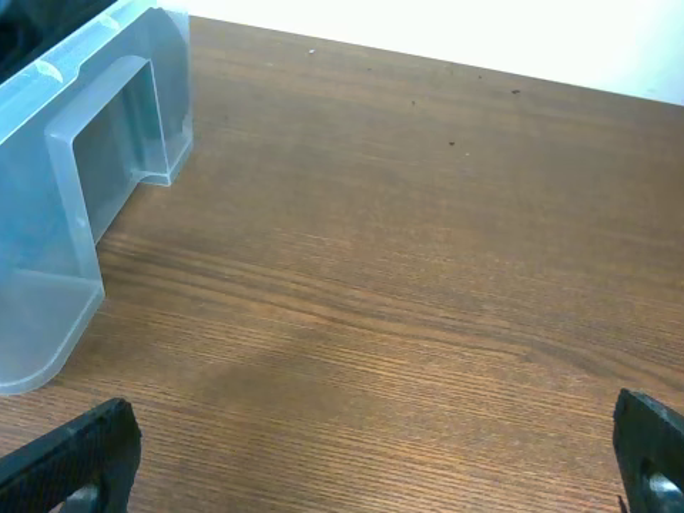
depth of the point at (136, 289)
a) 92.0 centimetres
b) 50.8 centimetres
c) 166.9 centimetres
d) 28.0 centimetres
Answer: d
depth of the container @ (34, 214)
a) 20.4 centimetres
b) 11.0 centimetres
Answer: a
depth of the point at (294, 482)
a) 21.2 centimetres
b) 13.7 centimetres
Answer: a
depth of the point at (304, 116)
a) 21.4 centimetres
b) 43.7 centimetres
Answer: b
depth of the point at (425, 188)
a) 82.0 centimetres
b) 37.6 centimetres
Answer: b
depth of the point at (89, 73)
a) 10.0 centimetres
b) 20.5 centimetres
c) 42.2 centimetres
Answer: b
